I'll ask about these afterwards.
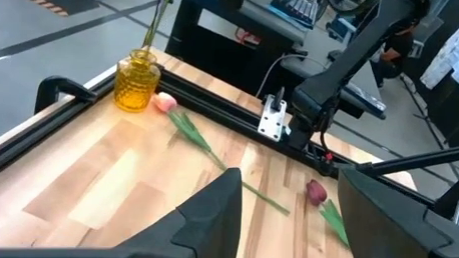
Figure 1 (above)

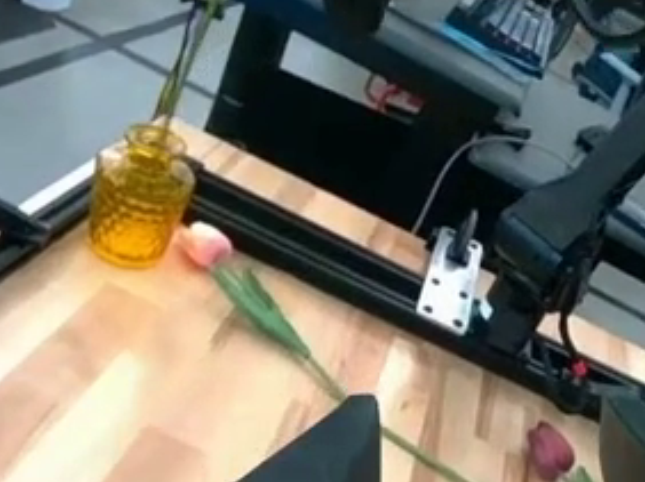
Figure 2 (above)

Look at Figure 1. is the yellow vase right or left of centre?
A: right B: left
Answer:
B: left
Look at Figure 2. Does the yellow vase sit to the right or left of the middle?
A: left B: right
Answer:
A: left
